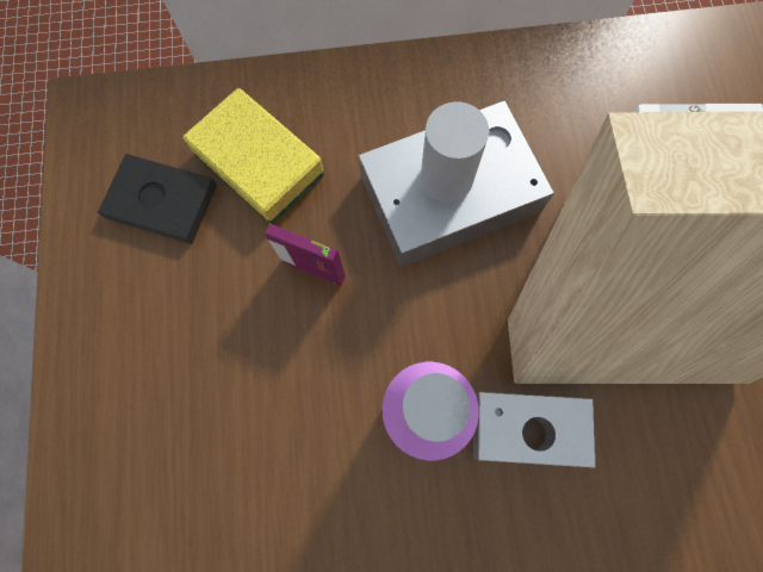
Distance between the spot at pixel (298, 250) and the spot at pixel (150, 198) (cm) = 13.9
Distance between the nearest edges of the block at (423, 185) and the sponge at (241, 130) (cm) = 2.8
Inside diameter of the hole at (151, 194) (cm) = 2.1
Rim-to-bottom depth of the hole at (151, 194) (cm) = 0.3
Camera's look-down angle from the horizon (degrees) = 75
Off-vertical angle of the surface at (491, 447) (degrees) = 90
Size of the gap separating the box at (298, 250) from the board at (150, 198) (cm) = 6.9
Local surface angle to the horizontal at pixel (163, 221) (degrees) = 0
